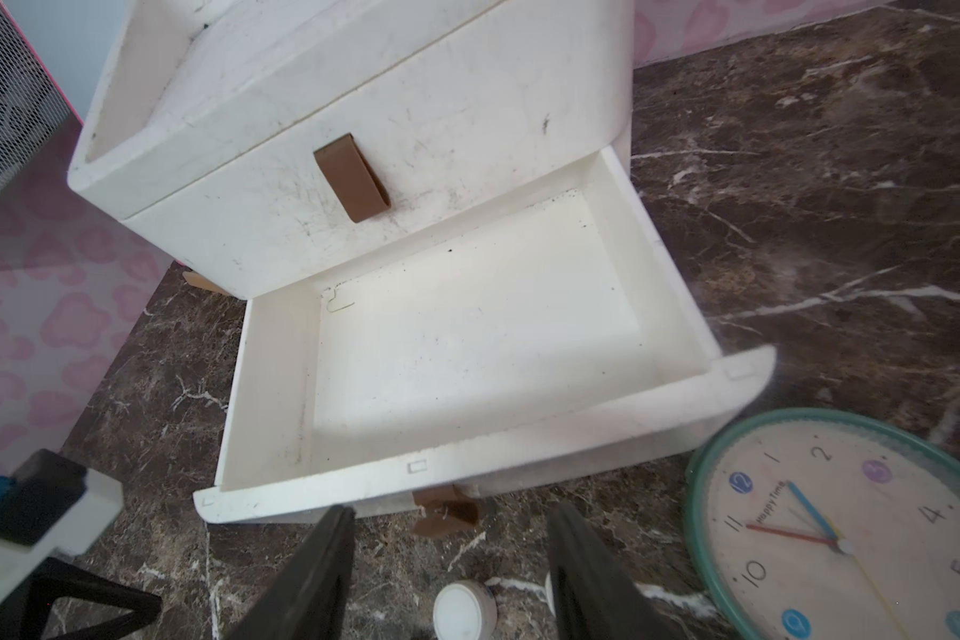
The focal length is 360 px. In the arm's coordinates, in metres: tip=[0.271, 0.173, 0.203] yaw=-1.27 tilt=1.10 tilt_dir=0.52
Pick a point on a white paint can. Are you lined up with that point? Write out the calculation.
White paint can: pixel (465, 609)
Spot straight below the gripper: (557, 558)
Offset right in the image ≈ -0.053 m
Offset up in the image ≈ -0.025 m
Image right, in the arm's axes = (cos(yaw), sin(yaw)) = (cos(-1.27), sin(-1.27)) = (0.296, -0.955)
Image up, in the arm's axes = (-sin(yaw), cos(yaw)) = (0.955, 0.296)
Move = offset right × image right + offset up × image up = -0.053 × (0.296, -0.955) + (-0.025) × (0.955, 0.296) = (-0.040, 0.043) m
Goal = tip + move = (0.271, 0.173) + (-0.040, 0.043) = (0.231, 0.216) m
Length of the move = √((-0.040)² + 0.043²) = 0.059 m
Lined up (within 0.02 m)? 0.059 ≥ 0.02, so no
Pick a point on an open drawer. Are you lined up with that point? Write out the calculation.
Open drawer: pixel (489, 442)
Spot straight below the gripper: (557, 558)
Offset right in the image ≈ 0.002 m
Offset up in the image ≈ 0.032 m
Image right, in the arm's axes = (cos(yaw), sin(yaw)) = (cos(-1.27), sin(-1.27)) = (0.296, -0.955)
Image up, in the arm's axes = (-sin(yaw), cos(yaw)) = (0.955, 0.296)
Move = offset right × image right + offset up × image up = 0.002 × (0.296, -0.955) + 0.032 × (0.955, 0.296) = (0.031, 0.008) m
Goal = tip + move = (0.271, 0.173) + (0.031, 0.008) = (0.302, 0.181) m
Length of the move = √(0.031² + 0.008²) = 0.032 m
Lined up (within 0.02 m)? 0.032 ≥ 0.02, so no
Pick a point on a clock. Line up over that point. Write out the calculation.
Clock: pixel (822, 526)
Spot straight below the gripper: (557, 558)
Offset right in the image ≈ 0.136 m
Offset up in the image ≈ 0.011 m
Image right, in the arm's axes = (cos(yaw), sin(yaw)) = (cos(-1.27), sin(-1.27)) = (0.296, -0.955)
Image up, in the arm's axes = (-sin(yaw), cos(yaw)) = (0.955, 0.296)
Move = offset right × image right + offset up × image up = 0.136 × (0.296, -0.955) + 0.011 × (0.955, 0.296) = (0.051, -0.127) m
Goal = tip + move = (0.271, 0.173) + (0.051, -0.127) = (0.322, 0.046) m
Length of the move = √(0.051² + (-0.127)²) = 0.137 m
Lined up before the move (within 0.02 m)? 0.137 ≥ 0.02, so no
